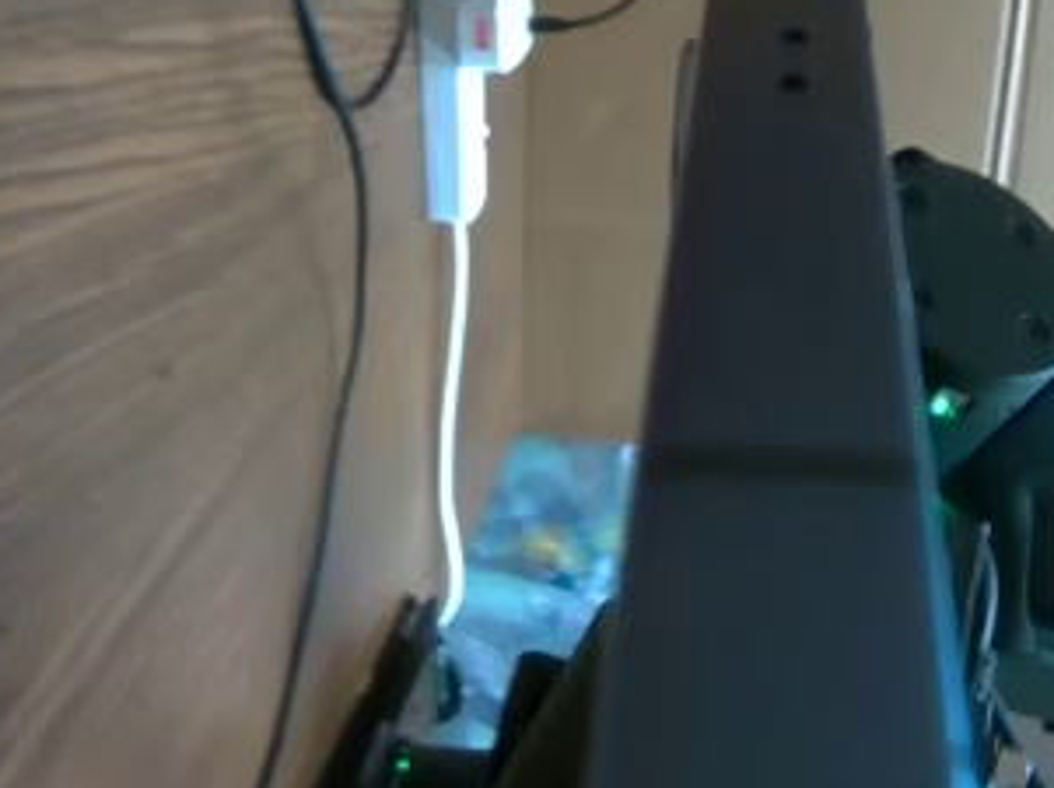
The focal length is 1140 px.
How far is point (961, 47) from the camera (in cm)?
99.6
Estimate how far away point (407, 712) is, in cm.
62.1
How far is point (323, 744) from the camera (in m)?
0.55
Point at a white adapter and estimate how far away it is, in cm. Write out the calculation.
Pixel: (474, 8)
Edge pixels: (423, 50), (531, 44)
Apparent span = √((531 - 423)² + (50 - 44)²) = 108 px
Real span ≈ 6.2 cm
Depth = focal length · real span / apparent span = 1140 · 6.2 / 108 = 65.4 cm
